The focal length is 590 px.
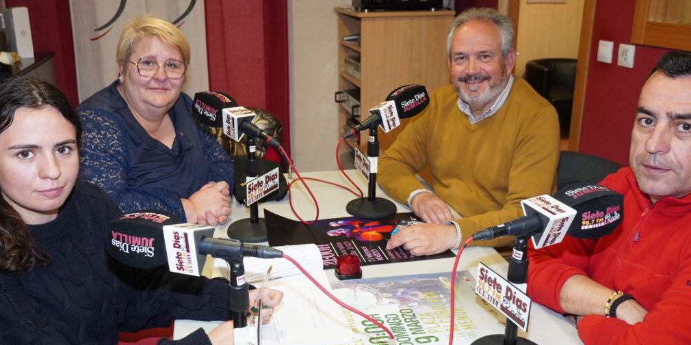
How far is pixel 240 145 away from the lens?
106 inches

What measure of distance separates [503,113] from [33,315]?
5.12 ft

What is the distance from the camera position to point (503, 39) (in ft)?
6.81

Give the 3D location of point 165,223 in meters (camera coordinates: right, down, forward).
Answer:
(-0.28, 0.08, 0.92)

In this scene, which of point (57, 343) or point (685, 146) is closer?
point (57, 343)

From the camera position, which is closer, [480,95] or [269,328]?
[269,328]

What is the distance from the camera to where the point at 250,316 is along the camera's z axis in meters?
1.09

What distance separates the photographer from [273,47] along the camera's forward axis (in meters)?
4.21

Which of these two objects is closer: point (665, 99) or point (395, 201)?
point (665, 99)

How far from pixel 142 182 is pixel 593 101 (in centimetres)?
233

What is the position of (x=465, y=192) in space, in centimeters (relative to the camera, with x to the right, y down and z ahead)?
(43, 7, 213)

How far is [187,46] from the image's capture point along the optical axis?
212 cm

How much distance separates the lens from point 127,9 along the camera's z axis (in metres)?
3.84

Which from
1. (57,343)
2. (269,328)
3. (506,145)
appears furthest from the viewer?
(506,145)

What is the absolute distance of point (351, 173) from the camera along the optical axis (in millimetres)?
2346

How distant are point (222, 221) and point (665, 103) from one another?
1.23m

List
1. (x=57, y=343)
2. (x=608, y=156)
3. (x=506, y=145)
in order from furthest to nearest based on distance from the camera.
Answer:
(x=608, y=156) → (x=506, y=145) → (x=57, y=343)

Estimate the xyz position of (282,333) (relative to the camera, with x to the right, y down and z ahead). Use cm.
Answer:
(-13, 34, 124)

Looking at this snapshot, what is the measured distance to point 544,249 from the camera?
1.56 metres

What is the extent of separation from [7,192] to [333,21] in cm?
332

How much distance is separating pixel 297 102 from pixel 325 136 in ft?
1.15

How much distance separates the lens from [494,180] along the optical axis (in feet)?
6.67

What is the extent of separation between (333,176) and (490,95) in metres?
0.65
